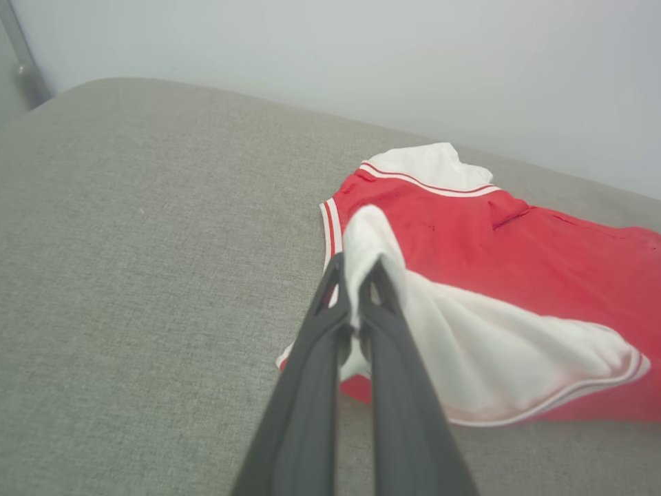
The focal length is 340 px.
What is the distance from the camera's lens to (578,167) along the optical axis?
64.8 cm

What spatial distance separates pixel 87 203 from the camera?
297 millimetres

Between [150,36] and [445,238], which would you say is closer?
[445,238]

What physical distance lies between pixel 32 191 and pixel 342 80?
1.595 ft

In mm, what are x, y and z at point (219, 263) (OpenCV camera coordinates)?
(-84, 12, 271)

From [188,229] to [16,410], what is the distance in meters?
0.150

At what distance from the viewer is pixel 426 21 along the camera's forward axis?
0.516 meters

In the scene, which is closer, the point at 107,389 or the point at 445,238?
the point at 107,389

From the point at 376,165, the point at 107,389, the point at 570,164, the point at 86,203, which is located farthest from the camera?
the point at 570,164

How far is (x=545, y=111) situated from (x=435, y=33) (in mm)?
258

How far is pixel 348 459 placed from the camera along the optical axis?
192 millimetres

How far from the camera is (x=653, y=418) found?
232 mm

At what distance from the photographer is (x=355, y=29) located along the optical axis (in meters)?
0.545

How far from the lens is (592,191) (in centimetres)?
43.6

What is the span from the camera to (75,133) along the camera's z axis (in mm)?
364

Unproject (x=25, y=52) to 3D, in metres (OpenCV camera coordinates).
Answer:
(-0.593, -0.379, 0.676)

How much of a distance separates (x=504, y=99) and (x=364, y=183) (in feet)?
1.390

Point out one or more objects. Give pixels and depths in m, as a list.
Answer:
- metal rail [17, 47]: 0.660 m
